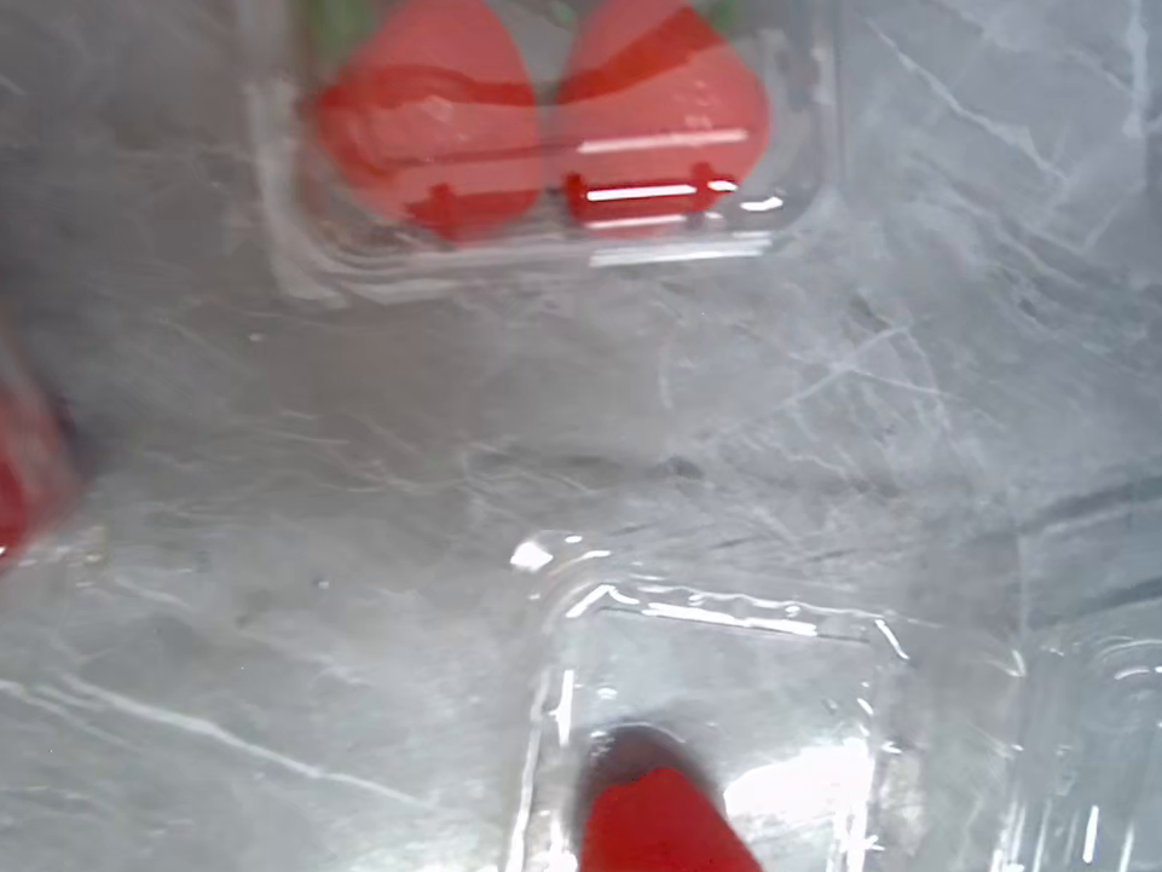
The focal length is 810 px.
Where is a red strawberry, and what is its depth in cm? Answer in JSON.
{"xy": [664, 110], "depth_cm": 14.2}
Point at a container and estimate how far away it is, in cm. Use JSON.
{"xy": [535, 50], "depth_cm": 14.0}
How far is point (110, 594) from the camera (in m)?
0.176
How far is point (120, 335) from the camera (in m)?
0.172
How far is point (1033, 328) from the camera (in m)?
0.183
